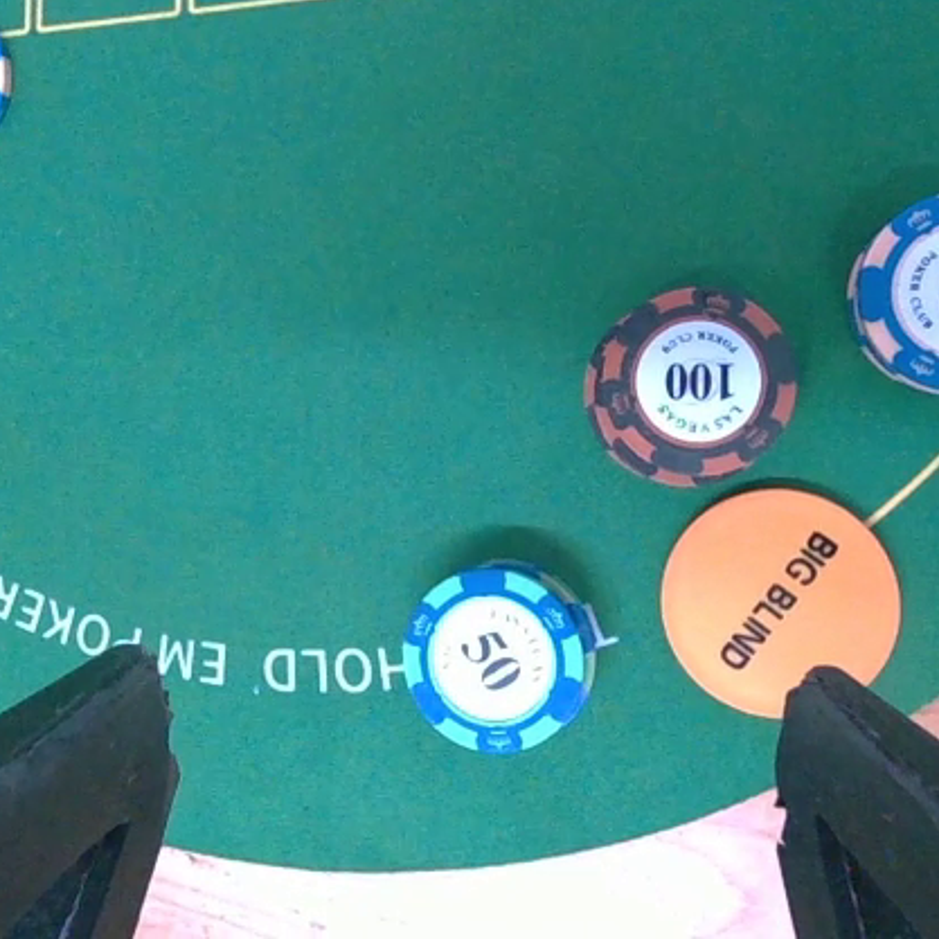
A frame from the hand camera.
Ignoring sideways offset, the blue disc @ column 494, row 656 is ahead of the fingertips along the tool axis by 77 mm.
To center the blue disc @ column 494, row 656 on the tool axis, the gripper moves 2 mm to the right and 62 mm down.
